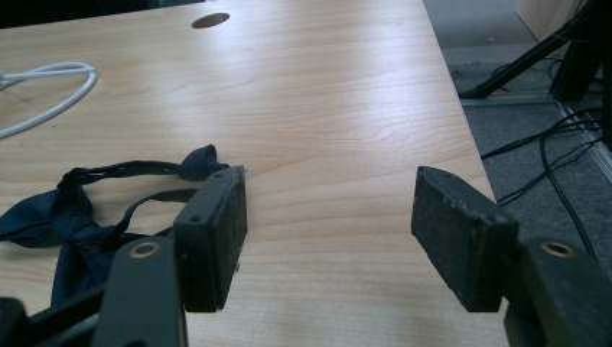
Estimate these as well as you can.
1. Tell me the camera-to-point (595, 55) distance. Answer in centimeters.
That's 103.4 cm.
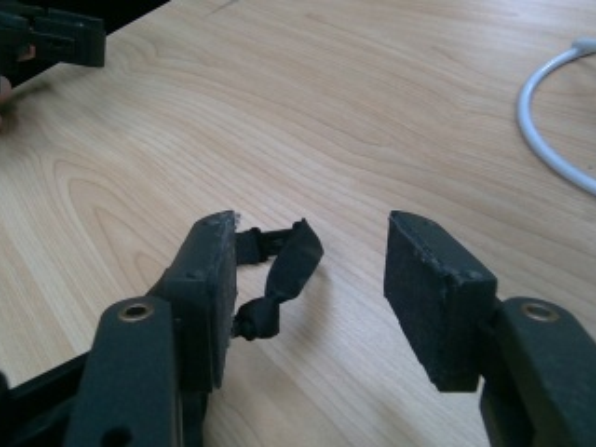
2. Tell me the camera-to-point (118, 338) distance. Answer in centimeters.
That's 6.1 cm.
